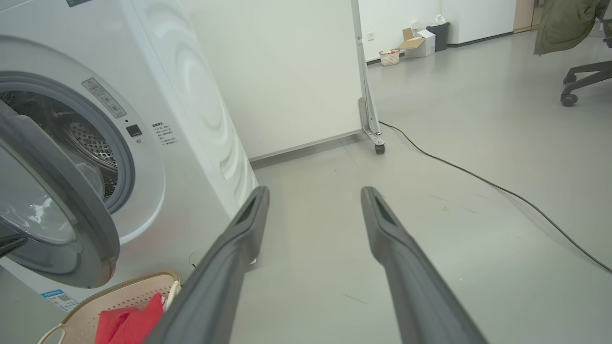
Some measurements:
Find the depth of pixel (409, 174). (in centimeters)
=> Approx. 87 cm
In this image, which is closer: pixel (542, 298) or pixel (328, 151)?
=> Pixel (542, 298)
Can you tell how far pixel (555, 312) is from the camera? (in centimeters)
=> Approx. 41 cm
